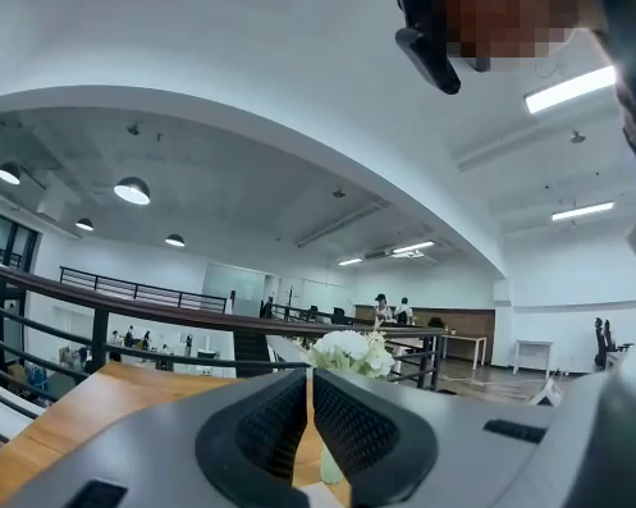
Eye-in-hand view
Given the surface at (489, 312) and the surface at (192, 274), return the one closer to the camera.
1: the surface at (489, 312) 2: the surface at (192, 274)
1
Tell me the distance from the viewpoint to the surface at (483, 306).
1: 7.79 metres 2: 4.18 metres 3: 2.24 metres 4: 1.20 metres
2
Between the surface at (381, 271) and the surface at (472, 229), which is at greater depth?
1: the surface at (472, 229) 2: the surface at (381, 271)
2
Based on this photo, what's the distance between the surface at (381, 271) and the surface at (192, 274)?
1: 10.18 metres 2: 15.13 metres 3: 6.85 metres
3
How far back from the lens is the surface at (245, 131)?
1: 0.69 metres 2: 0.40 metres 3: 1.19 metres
3
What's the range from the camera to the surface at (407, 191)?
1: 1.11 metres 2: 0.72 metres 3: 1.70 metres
3
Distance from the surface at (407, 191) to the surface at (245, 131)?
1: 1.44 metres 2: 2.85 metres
1
